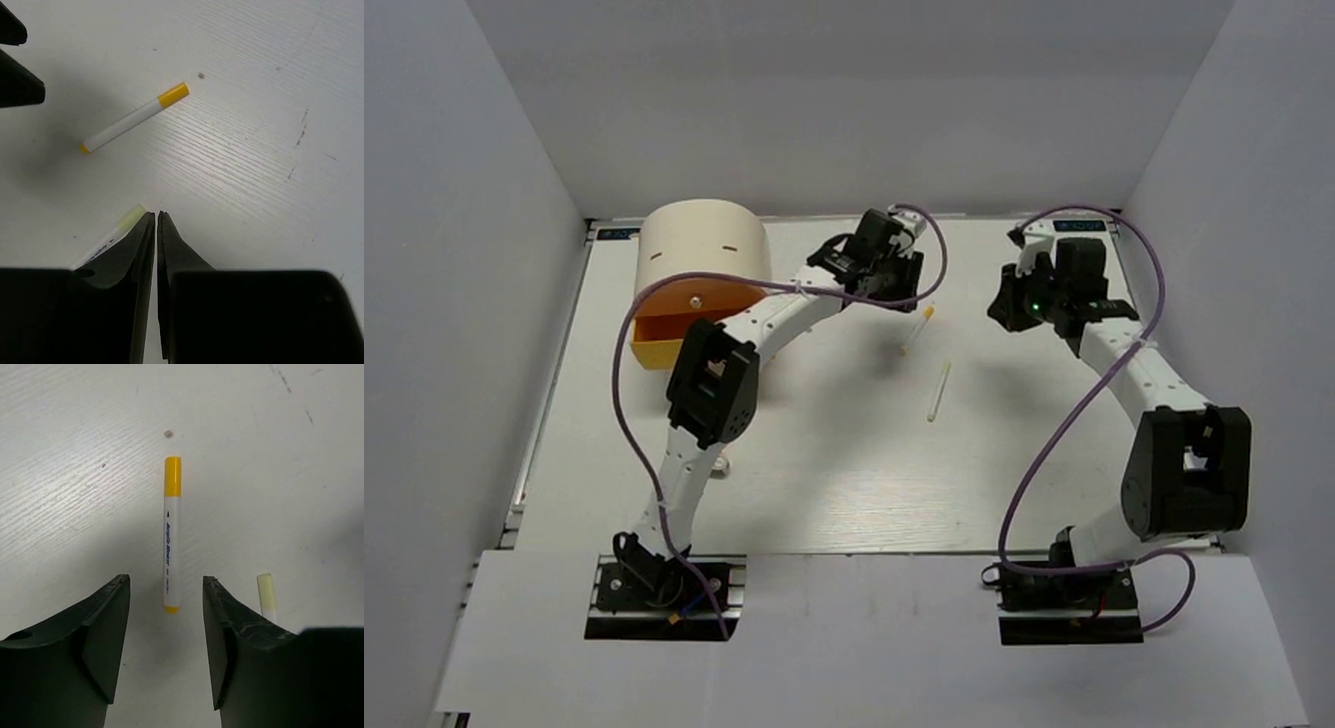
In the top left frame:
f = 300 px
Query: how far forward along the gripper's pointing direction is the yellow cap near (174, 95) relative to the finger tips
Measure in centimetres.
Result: 17.1 centimetres.
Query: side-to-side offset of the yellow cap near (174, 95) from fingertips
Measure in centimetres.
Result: 1.0 centimetres right.
